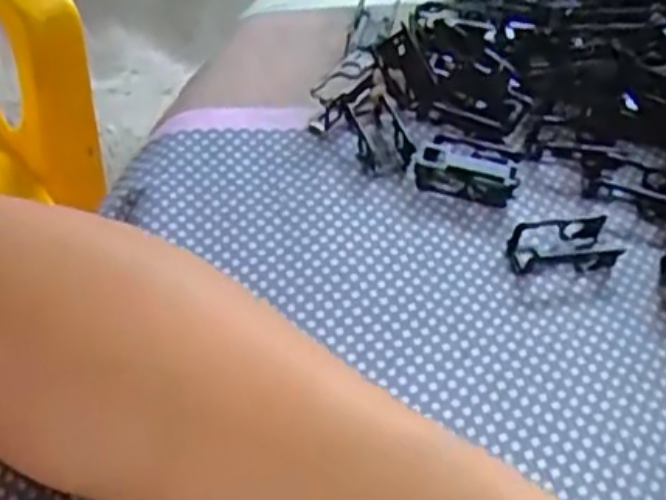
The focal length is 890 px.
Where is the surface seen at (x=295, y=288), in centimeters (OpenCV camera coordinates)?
(-1.4, 1.4, 32.6)

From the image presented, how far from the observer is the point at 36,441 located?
0.793 feet

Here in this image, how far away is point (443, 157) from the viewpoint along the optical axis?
14.38 inches

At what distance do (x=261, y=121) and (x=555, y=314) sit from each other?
149 millimetres

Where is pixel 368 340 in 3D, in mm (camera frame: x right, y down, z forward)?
(13, 32, 313)

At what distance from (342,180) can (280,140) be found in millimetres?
35

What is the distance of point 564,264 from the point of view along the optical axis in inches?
13.47

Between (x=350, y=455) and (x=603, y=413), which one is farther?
(x=603, y=413)

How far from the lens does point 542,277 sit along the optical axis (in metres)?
0.338

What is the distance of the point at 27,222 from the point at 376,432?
0.404 feet

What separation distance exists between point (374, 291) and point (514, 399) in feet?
0.208

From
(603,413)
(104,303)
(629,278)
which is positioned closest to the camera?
(104,303)

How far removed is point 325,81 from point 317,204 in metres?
0.061

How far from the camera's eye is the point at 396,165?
0.372m

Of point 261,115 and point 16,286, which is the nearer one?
point 16,286

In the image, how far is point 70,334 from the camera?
239 mm

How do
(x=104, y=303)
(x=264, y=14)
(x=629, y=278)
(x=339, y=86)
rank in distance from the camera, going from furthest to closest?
1. (x=264, y=14)
2. (x=339, y=86)
3. (x=629, y=278)
4. (x=104, y=303)

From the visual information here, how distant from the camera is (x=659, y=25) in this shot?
406mm

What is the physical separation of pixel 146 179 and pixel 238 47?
0.092m

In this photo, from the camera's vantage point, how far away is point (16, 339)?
0.239 metres

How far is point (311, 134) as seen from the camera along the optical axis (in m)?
0.383

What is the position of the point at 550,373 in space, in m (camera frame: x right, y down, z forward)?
(0.075, 0.043, 0.309)

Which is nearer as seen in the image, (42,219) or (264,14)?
(42,219)
